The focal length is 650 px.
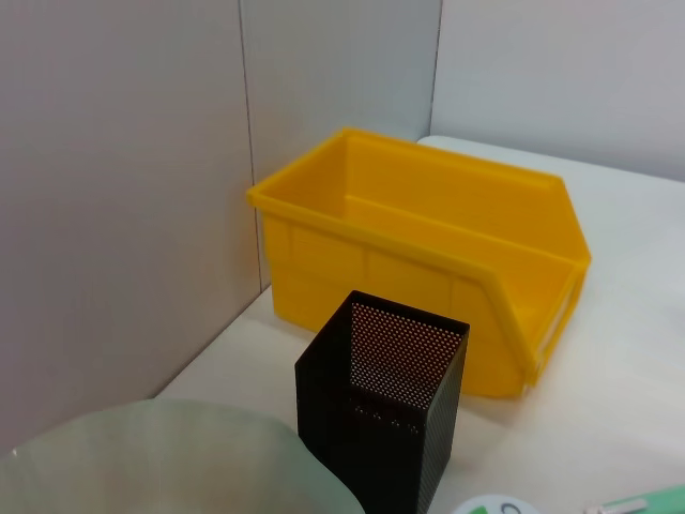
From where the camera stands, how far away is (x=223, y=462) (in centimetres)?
36.9

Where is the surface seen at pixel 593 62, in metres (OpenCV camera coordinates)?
(0.286, -0.218, 0.729)

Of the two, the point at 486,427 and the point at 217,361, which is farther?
the point at 217,361

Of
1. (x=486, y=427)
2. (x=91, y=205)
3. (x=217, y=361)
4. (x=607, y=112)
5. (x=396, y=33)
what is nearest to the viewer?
(x=91, y=205)

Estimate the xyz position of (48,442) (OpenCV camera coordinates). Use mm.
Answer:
(-154, 98, 353)

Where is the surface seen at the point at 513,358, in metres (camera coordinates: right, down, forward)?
(0.112, 0.062, 0.411)

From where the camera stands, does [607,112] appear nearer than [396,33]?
No

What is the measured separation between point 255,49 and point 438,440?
286mm

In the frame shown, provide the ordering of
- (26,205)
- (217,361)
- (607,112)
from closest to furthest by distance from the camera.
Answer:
(26,205), (217,361), (607,112)

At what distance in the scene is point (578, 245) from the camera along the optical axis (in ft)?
1.60

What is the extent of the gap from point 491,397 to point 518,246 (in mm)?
121

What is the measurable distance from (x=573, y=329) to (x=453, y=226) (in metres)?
0.12

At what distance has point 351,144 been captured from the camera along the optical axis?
54.3 cm

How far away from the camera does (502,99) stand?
2.593ft

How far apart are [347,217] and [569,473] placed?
0.898ft

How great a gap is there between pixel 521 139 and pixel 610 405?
43.2cm

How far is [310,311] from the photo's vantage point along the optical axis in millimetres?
497

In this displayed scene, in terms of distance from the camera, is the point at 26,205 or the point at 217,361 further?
the point at 217,361

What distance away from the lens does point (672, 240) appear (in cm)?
63.0

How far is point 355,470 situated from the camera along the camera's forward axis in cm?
34.9

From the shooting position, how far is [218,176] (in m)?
0.46

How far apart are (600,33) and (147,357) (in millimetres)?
583

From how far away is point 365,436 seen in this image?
33.0 centimetres
